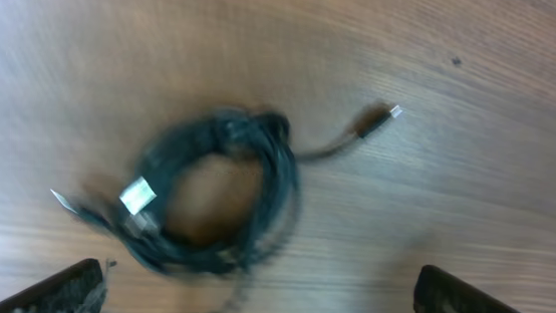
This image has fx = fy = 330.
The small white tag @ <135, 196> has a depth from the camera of 17 centimeters.
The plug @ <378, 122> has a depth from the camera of 21 centimeters.
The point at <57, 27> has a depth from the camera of 14 centimeters.
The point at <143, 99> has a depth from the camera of 16 centimeters.
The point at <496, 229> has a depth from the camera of 27 centimeters.
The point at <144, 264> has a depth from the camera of 18 centimeters.
